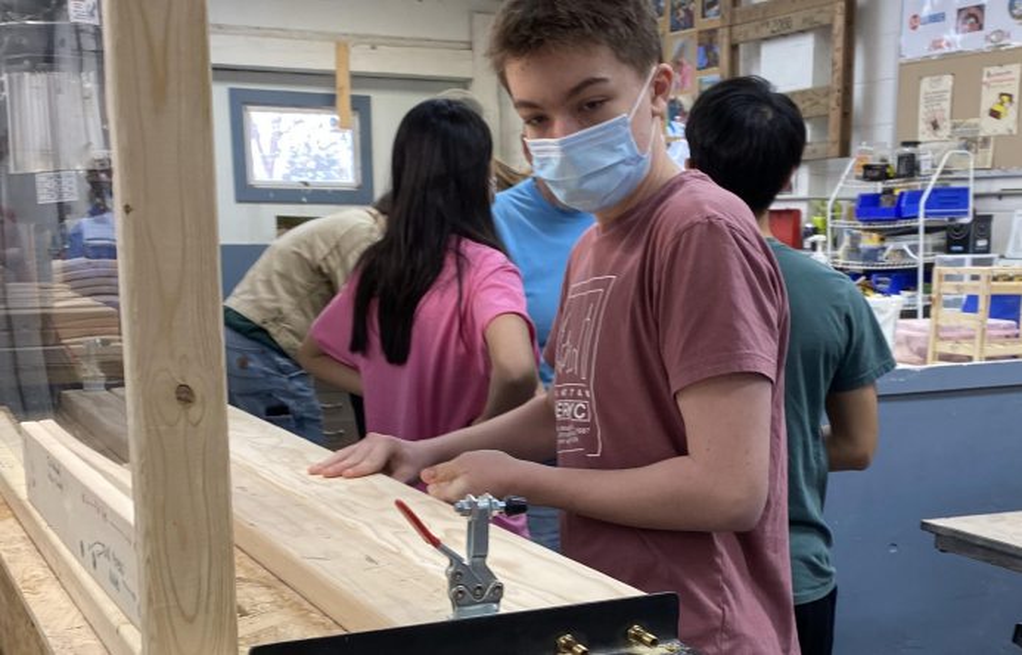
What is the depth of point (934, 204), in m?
4.012
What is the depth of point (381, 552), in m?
0.918
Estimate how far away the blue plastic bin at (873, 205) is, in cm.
413.7
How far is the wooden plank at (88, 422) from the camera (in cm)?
84.4
